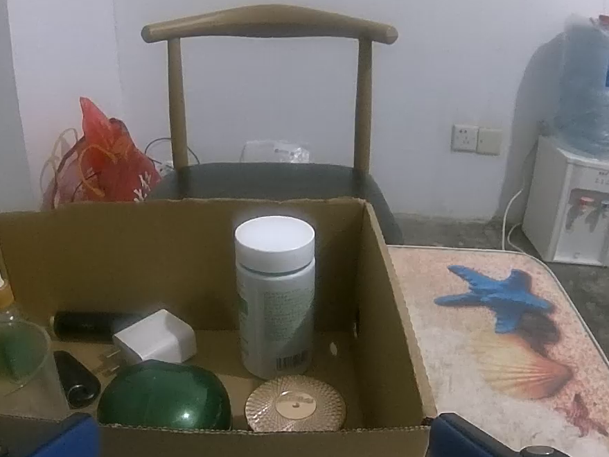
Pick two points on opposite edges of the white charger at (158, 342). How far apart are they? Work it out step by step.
Real size: about 5.3 cm
Edge pixels: (124, 359), (191, 326)
Size in pixels = sqrt((191 - 124)^2 + (359 - 326)^2) = 75 px
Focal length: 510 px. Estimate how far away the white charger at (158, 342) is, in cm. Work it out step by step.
Depth = focal length * real size / size in pixels = 510 * 5.3 / 75 = 36.0 cm
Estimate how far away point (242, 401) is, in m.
0.340
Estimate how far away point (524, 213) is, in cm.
156.0
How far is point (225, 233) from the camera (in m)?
0.362
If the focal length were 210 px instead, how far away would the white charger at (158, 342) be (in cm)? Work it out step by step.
Depth = focal length * real size / size in pixels = 210 * 5.3 / 75 = 14.8 cm
